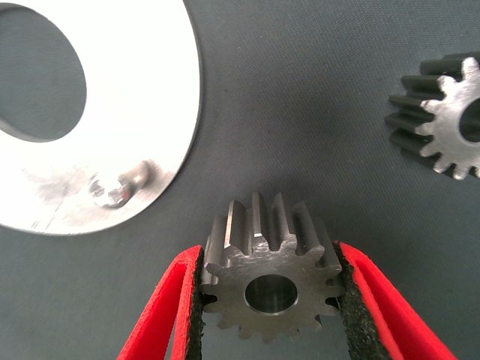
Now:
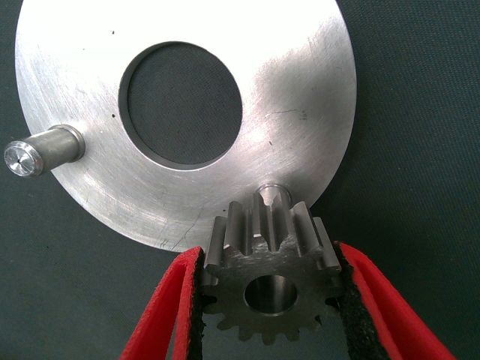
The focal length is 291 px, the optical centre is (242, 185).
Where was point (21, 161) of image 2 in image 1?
out of view
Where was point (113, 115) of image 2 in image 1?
out of view
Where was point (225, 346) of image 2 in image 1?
hidden
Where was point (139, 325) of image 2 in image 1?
on the gripper
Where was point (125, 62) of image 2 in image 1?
out of view
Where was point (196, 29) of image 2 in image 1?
out of view
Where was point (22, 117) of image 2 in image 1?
out of view
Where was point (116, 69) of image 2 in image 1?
out of view
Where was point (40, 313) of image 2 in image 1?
out of view
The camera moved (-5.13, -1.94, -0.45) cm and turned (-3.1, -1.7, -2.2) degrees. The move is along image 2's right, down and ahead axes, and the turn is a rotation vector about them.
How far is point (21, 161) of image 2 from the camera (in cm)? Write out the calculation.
Same point in image 1: out of view, so can't triangulate
Estimated depth ≈ 9.4 cm
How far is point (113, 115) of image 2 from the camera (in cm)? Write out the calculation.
Same point in image 1: out of view, so can't triangulate
Estimated depth ≈ 11.4 cm
